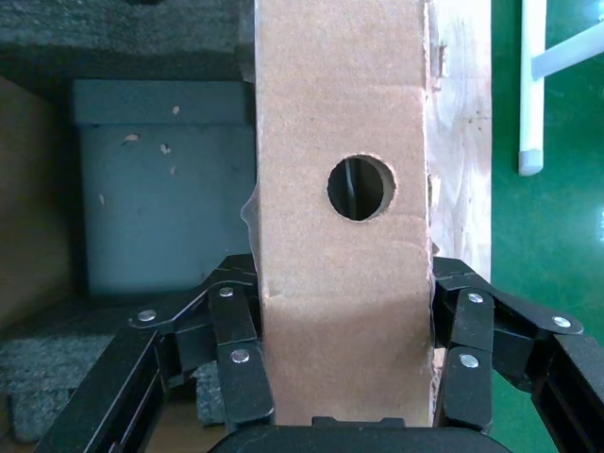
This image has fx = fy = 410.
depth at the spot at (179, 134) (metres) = 0.406
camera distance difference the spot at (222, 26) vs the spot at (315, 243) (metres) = 0.204
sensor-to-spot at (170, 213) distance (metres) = 0.413
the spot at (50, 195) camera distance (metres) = 0.397
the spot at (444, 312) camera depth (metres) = 0.120
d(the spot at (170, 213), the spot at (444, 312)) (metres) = 0.342
